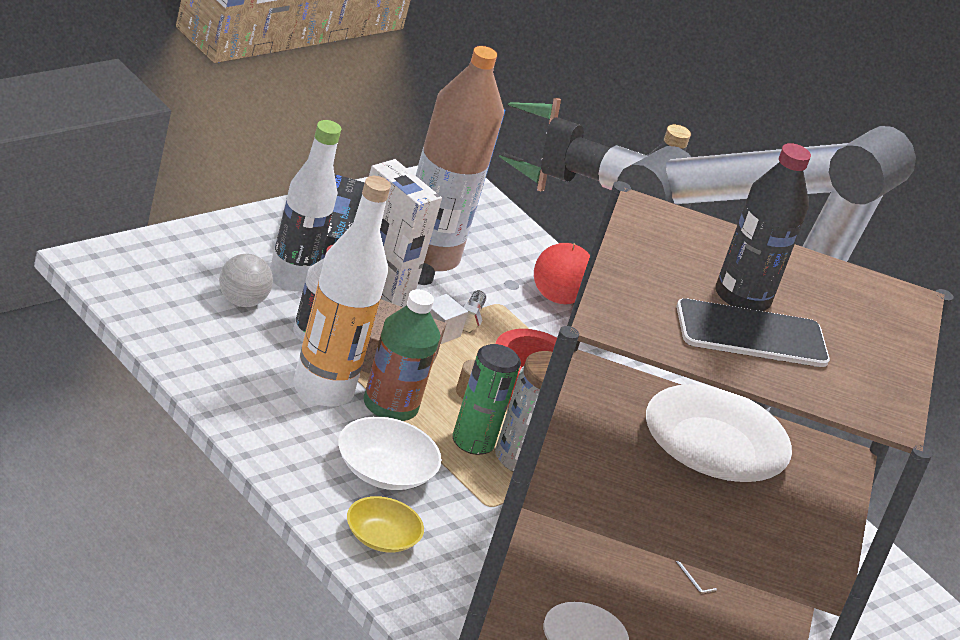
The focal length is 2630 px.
A string stretched from the bottle located at (345, 305) to the bowl located at (389, 453) would measure 19 centimeters.
The estimated distance from the spot at (866, 471) to the bolt located at (474, 310) is 63 centimeters.
distance from the spot at (735, 165) to the spot at (442, 260) is roughly 50 centimeters
From the viewpoint of this photo, the bowl located at (389, 453) is 311 centimeters away.
Measured point to point, the spot at (407, 236) and the spot at (684, 615) are 61 centimeters apart.
Of the spot at (891, 296) and the bolt located at (474, 310), nearest the camera position is the spot at (891, 296).
Seen from the camera, the bottle located at (345, 305) lies at a depth of 307 centimeters.
Seen from the camera, the spot at (684, 615) lies at a depth of 299 centimeters.
